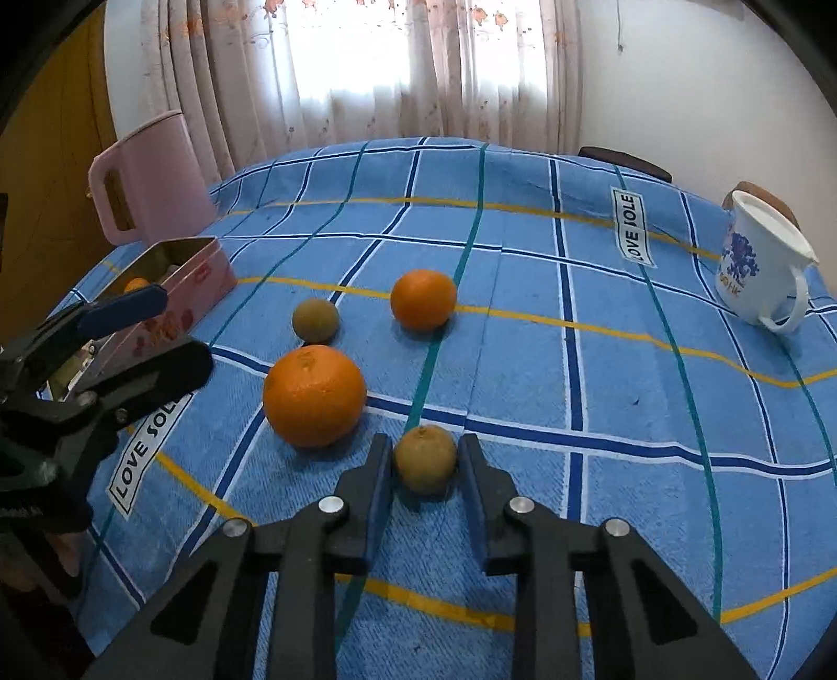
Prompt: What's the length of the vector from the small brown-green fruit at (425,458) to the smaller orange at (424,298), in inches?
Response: 3.5 inches.

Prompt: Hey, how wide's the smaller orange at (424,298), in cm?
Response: 3.8 centimetres.

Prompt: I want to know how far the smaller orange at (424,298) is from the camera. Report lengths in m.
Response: 0.168 metres.

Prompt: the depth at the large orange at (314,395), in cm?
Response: 12.1 centimetres.

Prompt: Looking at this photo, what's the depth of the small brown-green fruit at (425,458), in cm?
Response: 11.1 centimetres.

